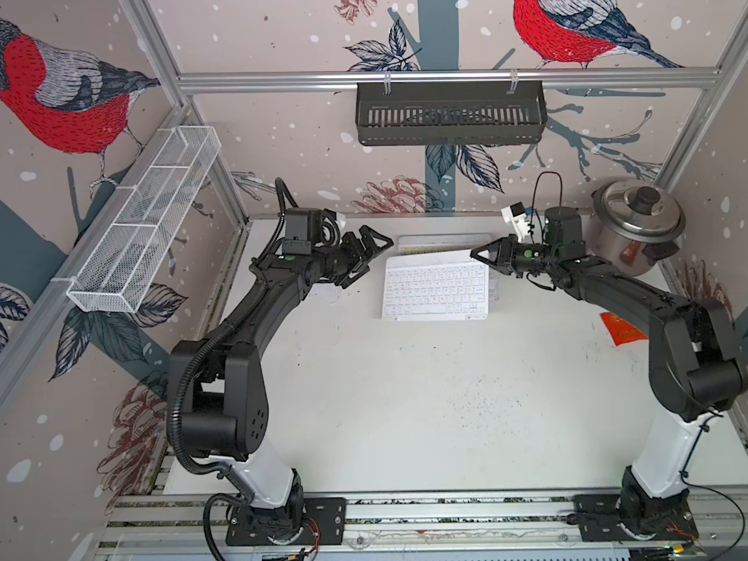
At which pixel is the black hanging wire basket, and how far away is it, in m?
(469, 111), 1.078 m
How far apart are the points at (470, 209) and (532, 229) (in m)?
0.419
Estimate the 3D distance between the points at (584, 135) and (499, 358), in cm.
60.5
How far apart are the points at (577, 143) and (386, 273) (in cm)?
60.2
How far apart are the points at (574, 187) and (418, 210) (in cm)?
45.6
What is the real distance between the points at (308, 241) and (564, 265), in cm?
44.3
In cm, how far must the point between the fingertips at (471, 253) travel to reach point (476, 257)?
1.8
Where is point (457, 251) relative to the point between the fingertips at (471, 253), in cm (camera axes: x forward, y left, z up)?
0.2, 3.1, 0.5
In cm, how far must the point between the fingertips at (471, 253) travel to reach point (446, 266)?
6.0
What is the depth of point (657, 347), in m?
0.532
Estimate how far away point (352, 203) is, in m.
1.252
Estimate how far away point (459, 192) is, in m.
1.232
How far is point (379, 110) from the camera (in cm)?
95.8
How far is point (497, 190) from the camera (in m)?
1.233
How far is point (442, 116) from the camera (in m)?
1.067
